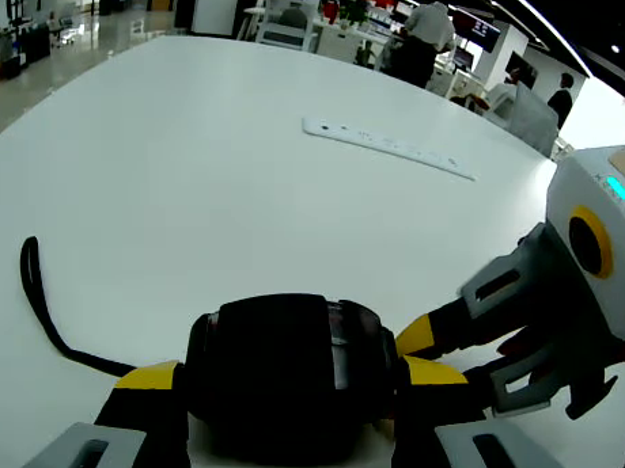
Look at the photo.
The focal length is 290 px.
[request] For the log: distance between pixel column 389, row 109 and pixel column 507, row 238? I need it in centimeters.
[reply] 34.3 cm
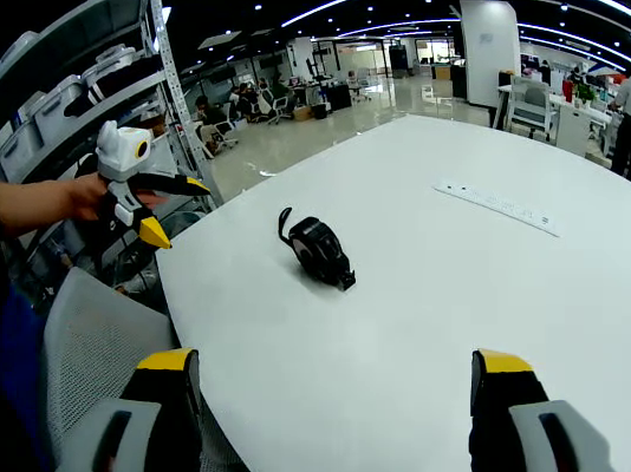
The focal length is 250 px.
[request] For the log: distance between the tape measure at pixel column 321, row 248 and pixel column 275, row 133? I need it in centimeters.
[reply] 453.6 cm
